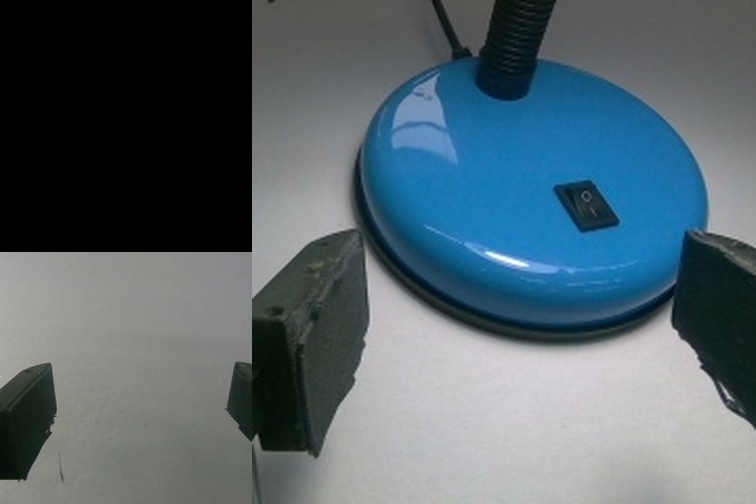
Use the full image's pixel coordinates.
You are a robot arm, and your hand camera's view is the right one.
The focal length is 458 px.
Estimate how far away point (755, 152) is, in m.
0.24
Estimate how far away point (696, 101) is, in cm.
26.2
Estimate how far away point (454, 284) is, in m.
0.15
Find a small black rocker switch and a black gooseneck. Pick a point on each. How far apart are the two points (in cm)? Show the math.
Small black rocker switch: pixel (587, 206), depth: about 15.7 cm
Black gooseneck: pixel (513, 36), depth: about 17.5 cm
Gap in the image plane: about 7.1 cm
Depth gap = 17.5 - 15.7 = 1.8 cm
Straight-line distance = sqrt(gap in the image plane^2 + depth gap^2) = sqrt(7.1^2 + 1.8^2) = 7.3 cm
